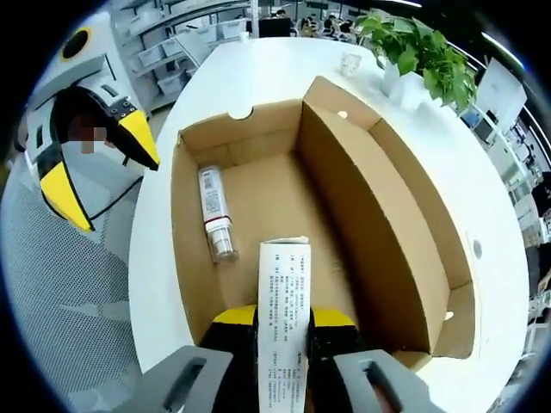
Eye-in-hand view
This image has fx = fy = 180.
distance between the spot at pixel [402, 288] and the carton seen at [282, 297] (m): 0.097
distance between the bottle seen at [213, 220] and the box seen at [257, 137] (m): 0.118
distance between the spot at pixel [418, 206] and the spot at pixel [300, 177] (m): 0.179
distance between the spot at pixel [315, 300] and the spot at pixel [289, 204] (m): 0.116
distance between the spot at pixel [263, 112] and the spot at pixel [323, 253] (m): 0.174
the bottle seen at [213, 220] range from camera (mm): 181
